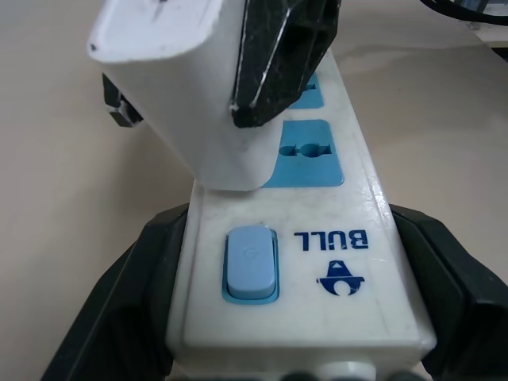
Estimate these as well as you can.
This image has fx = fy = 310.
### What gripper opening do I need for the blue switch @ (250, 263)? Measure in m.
Around 0.011 m, I'd say.

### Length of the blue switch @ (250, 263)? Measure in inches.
It measures roughly 0.7 in.

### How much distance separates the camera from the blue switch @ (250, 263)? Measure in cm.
Roughly 7.0 cm from the viewpoint.

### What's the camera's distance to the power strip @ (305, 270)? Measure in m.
Approximately 0.072 m.

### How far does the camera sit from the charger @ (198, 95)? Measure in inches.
The camera is 2.1 in from the charger @ (198, 95).

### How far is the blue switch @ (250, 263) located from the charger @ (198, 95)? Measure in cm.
They're about 3.8 cm apart.

